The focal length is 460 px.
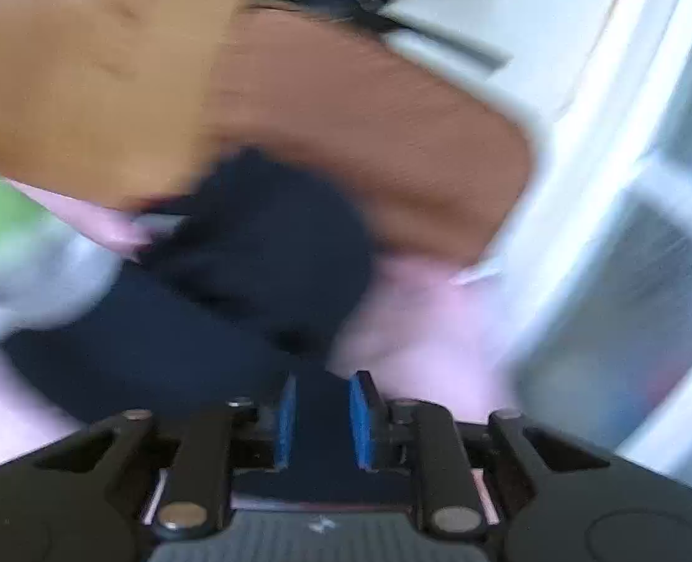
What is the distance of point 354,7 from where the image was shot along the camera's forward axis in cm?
34.8

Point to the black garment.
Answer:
(280, 246)

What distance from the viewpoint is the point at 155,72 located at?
0.263 m

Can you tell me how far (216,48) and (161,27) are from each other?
41mm

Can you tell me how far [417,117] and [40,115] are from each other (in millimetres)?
305

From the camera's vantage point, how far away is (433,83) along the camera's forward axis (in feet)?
1.237

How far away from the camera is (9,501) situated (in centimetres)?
5.1

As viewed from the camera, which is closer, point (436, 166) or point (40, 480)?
point (40, 480)

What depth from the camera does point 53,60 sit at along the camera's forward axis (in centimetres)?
25.2

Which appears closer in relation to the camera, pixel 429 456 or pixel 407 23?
pixel 429 456

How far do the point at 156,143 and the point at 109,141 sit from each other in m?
0.036

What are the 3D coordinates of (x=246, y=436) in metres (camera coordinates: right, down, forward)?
(-0.020, 0.031, 0.089)

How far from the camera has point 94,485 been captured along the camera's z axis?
60mm

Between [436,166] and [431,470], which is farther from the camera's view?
[436,166]

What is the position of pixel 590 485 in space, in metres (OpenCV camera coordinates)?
(0.039, 0.032, 0.062)

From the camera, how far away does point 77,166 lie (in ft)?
0.942

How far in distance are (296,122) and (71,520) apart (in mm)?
365

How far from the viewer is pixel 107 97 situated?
26.8 cm
